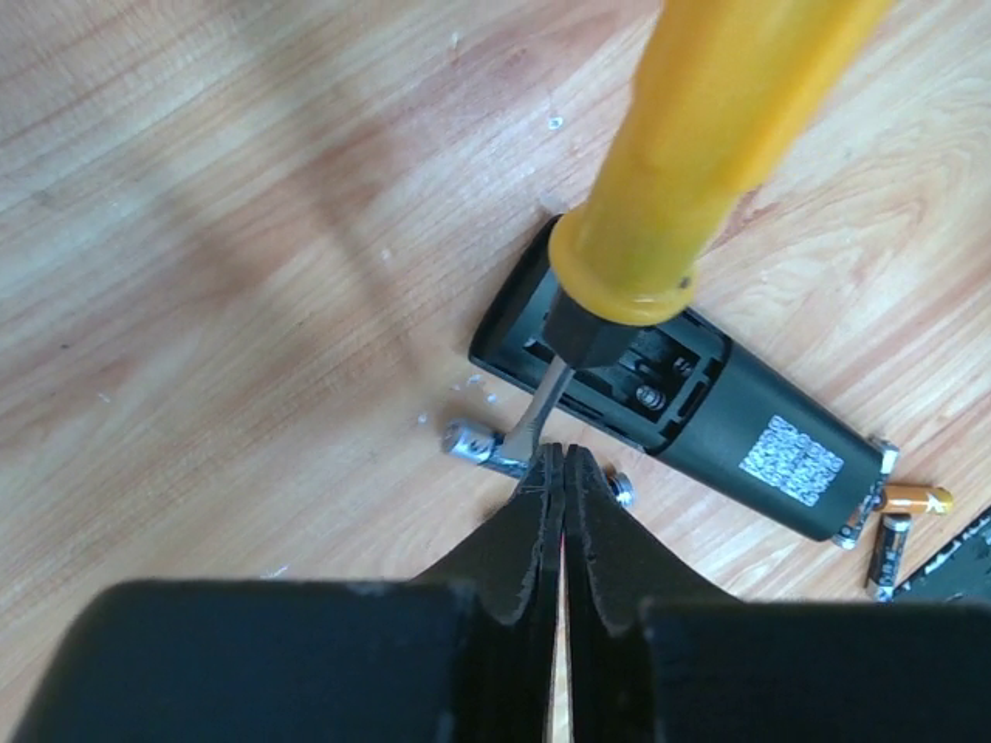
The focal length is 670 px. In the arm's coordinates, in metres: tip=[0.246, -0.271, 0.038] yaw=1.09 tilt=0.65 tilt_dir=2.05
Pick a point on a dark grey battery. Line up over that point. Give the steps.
Dark grey battery: at (471, 443)
Where the gripper would land: (518, 407)
Offset right in the picture ≈ -0.015 m
Offset up in the picture ≈ -0.004 m
Picture right, in the arm's axes = (cos(yaw), sin(yaw)) = (cos(1.09), sin(1.09)) = (0.462, 0.887)
Picture up, in the arm's axes = (-sin(yaw), cos(yaw)) = (-0.887, 0.462)
Move = offset right × picture right + offset up × picture up = -0.015 × (0.462, 0.887) + (-0.004) × (-0.887, 0.462) = (-0.003, -0.015) m
Target = tip + move = (0.246, -0.271) + (-0.003, -0.015) = (0.243, -0.286) m
Distance to move = √((-0.003)² + (-0.015)²) = 0.015 m
Lined up before the move (within 0.02 m)? 0.015 < 0.02, so yes
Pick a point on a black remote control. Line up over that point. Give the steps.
Black remote control: at (708, 409)
Where the gripper would land: (518, 407)
Offset right in the picture ≈ 0.050 m
Offset up in the picture ≈ -0.003 m
Picture right, in the arm's axes = (cos(yaw), sin(yaw)) = (cos(1.09), sin(1.09)) = (0.462, 0.887)
Picture up, in the arm's axes = (-sin(yaw), cos(yaw)) = (-0.887, 0.462)
Move = offset right × picture right + offset up × picture up = 0.050 × (0.462, 0.887) + (-0.003) × (-0.887, 0.462) = (0.026, 0.043) m
Target = tip + move = (0.246, -0.271) + (0.026, 0.043) = (0.272, -0.228) m
Distance to move = √(0.026² + 0.043²) = 0.050 m
Lined up before the move (within 0.02 m)? 0.050 ≥ 0.02, so no
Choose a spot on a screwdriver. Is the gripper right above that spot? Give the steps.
Screwdriver: at (708, 126)
Where the gripper would land: (518, 407)
Offset right in the picture ≈ -0.015 m (as if seen from straight overhead; perspective puts the point's pixel right of the landing spot)
Offset up in the picture ≈ 0.070 m
Picture right, in the arm's axes = (cos(yaw), sin(yaw)) = (cos(1.09), sin(1.09)) = (0.462, 0.887)
Picture up, in the arm's axes = (-sin(yaw), cos(yaw)) = (-0.887, 0.462)
Move = offset right × picture right + offset up × picture up = -0.015 × (0.462, 0.887) + 0.070 × (-0.887, 0.462) = (-0.069, 0.019) m
Target = tip + move = (0.246, -0.271) + (-0.069, 0.019) = (0.177, -0.252) m
Distance to move = √((-0.069)² + 0.019²) = 0.072 m
Lined up (within 0.02 m)? 0.072 ≥ 0.02, so no
